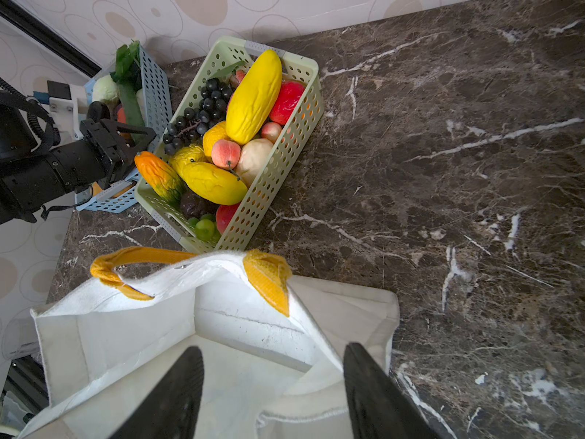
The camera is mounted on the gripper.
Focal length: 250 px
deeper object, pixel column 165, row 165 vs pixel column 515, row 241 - pixel column 165, row 165
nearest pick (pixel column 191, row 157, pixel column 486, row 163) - pixel column 486, row 163
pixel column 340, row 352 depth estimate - 17.1 cm
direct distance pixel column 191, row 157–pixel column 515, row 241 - 44.7 cm
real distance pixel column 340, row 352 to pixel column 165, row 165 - 36.1 cm
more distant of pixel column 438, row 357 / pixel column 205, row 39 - pixel column 205, row 39
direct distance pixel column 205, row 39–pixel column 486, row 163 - 54.7 cm
